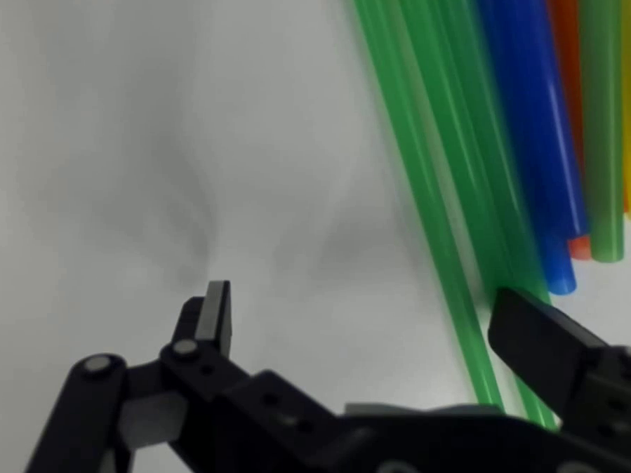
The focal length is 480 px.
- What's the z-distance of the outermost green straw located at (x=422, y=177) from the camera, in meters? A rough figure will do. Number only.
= 0.14
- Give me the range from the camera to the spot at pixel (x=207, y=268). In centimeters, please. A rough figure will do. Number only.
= 16
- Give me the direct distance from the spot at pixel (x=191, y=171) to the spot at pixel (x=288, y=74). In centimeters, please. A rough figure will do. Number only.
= 4
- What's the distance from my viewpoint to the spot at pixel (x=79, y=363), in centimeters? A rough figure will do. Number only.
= 10
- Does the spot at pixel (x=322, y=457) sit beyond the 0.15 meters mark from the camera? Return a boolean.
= False
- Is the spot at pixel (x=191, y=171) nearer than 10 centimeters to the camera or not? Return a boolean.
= False
